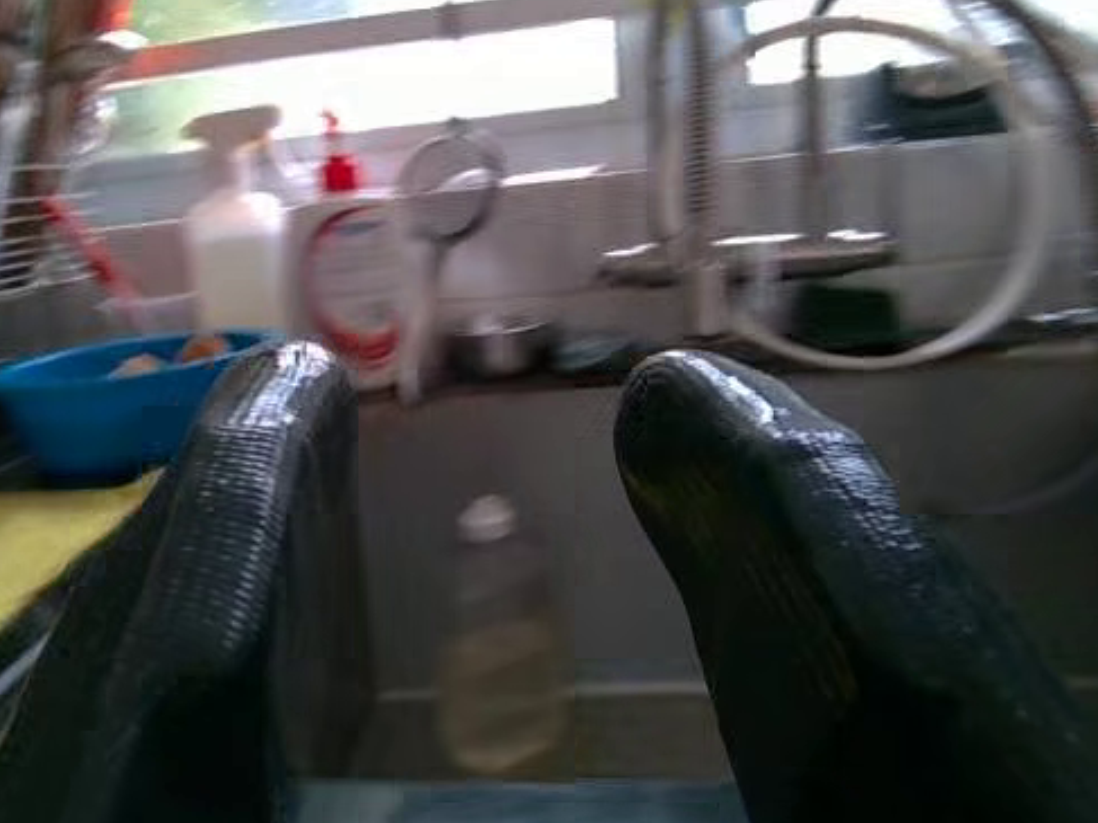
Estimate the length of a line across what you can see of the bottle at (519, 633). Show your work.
True size ~ 7.0 cm
Opposite edges: (449, 633), (560, 633)
Apparent size = 560 - 449 = 111 px
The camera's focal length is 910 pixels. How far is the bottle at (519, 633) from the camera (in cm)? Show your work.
Depth = focal length * true size / apparent size = 910 * 7.0 / 111 = 57.4 cm
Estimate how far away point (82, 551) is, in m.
0.36
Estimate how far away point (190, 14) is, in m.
0.74
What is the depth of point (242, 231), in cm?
62.7
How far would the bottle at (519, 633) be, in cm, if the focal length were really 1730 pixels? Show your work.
Depth = focal length * true size / apparent size = 1730 * 7.0 / 111 = 109.1 cm
